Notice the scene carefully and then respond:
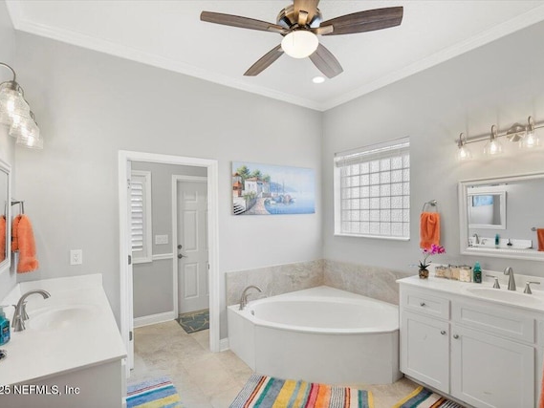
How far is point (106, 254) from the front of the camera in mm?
2701

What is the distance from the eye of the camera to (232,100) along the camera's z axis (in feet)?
11.3

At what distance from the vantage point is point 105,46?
8.89ft

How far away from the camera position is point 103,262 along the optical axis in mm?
2688

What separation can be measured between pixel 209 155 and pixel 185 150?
26cm

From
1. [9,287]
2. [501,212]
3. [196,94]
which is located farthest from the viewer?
[196,94]

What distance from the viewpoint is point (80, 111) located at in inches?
103

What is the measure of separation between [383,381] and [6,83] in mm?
3337

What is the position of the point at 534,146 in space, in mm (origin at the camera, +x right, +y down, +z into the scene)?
(1943, -423, 2253)

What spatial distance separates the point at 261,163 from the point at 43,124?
2013 mm

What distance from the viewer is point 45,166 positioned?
2.47 m

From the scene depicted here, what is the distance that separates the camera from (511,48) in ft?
7.83

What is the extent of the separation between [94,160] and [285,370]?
2.42m

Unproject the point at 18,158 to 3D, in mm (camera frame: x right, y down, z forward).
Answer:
(-1879, -341, 2370)

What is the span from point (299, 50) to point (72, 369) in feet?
6.07

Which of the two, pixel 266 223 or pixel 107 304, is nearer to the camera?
pixel 107 304

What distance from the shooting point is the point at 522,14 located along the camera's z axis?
2273 mm

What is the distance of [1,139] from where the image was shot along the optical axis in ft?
6.41

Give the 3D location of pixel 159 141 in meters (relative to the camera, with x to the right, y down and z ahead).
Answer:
(-1.06, -0.59, 2.98)

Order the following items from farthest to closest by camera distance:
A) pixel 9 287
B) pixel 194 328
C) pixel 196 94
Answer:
pixel 194 328, pixel 196 94, pixel 9 287

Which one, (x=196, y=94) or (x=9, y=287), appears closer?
(x=9, y=287)

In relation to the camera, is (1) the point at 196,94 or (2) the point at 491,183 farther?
(1) the point at 196,94

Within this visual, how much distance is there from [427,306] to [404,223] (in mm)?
1059
